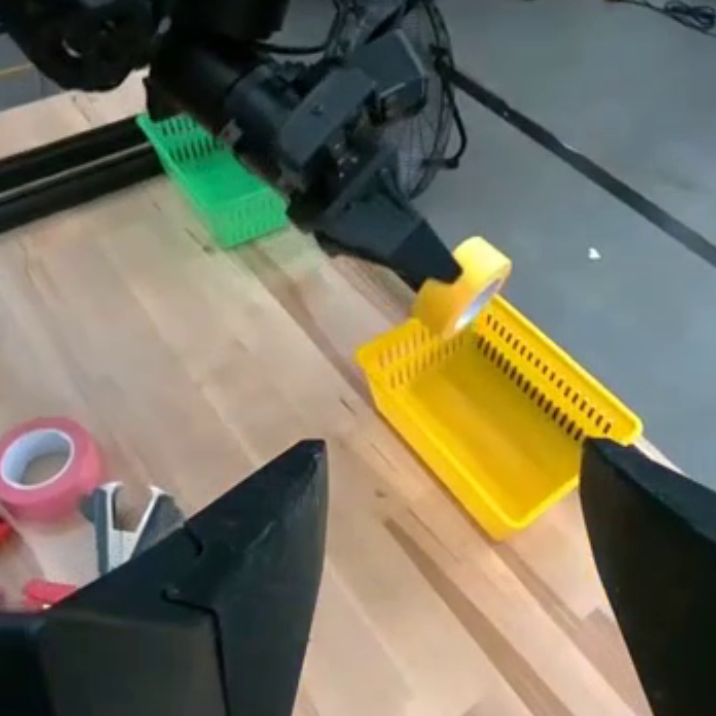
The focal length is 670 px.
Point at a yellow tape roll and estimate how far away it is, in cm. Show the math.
Location: (451, 301)
Edges: (428, 325), (494, 249)
Size in pixels = sqrt((494 - 428)**2 + (325 - 249)**2) = 101 px
True size ~ 6.0 cm
Depth = focal length * true size / size in pixels = 670 * 6.0 / 101 = 39.8 cm
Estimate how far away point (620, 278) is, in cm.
182.8
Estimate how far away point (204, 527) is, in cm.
7.4
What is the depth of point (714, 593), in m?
0.069
